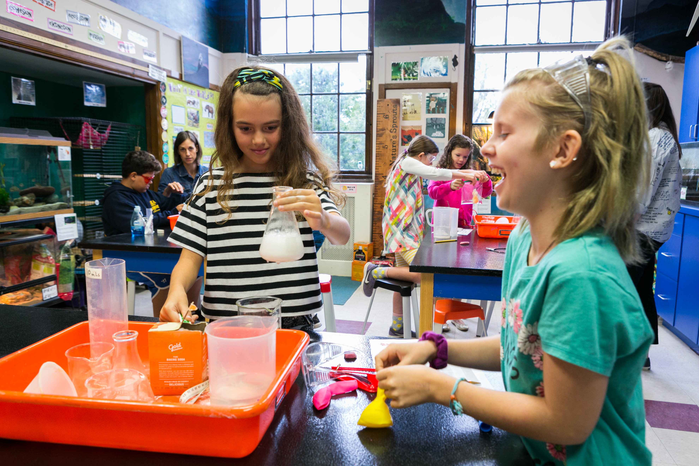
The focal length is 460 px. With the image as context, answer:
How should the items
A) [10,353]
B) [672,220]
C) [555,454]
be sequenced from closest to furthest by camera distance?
[555,454] < [10,353] < [672,220]

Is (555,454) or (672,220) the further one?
(672,220)

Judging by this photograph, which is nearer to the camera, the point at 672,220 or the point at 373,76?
the point at 672,220

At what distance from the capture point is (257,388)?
2.42 ft

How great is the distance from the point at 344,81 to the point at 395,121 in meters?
0.86

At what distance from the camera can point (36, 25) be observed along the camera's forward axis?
313 centimetres

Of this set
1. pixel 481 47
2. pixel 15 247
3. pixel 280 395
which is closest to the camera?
pixel 280 395

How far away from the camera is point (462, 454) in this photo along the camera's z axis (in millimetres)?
688

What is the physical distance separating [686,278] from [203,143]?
473 centimetres

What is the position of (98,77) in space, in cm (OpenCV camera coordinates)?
(-236, -146, 429)

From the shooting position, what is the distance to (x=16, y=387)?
2.85 feet

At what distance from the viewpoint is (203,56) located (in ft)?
16.6

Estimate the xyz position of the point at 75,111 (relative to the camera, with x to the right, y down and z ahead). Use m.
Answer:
(-2.86, -1.27, 4.75)

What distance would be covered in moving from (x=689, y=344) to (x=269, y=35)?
528cm

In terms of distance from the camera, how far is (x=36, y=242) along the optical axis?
3354 mm

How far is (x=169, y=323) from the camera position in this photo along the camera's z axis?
829mm

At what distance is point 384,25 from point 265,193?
4410 mm

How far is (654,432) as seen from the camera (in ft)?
7.06

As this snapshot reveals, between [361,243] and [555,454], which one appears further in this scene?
[361,243]

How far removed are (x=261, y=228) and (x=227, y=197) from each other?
0.43ft

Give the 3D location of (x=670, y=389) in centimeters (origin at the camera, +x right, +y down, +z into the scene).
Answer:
(184, 90, 261)

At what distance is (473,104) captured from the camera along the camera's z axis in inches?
201

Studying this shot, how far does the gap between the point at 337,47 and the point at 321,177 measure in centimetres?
449
